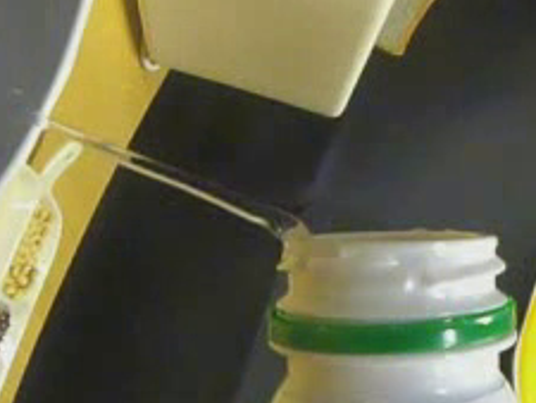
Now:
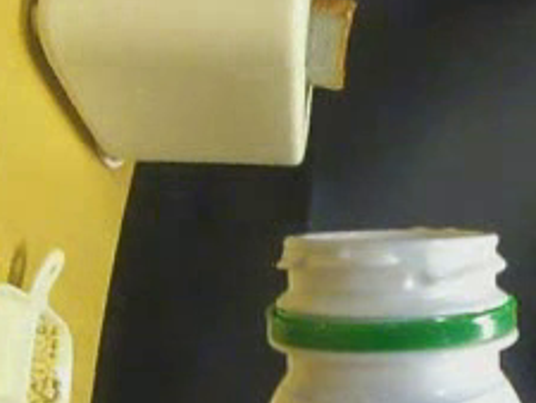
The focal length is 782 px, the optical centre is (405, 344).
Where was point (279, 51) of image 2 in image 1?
[366, 3]
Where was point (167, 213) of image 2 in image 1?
[184, 129]
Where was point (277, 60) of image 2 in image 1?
[360, 11]
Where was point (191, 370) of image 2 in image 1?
[156, 296]
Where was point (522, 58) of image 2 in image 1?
out of view
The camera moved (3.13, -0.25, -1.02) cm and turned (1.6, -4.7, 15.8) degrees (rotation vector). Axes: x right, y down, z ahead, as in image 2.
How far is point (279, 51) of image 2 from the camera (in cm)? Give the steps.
Match in image 1: (366, 3)
Lens distortion: too large to triangulate
Estimated depth ≈ 50.2 cm
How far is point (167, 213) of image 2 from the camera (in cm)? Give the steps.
Match in image 1: (184, 129)
Lens distortion: too large to triangulate
Estimated depth ≈ 86.6 cm
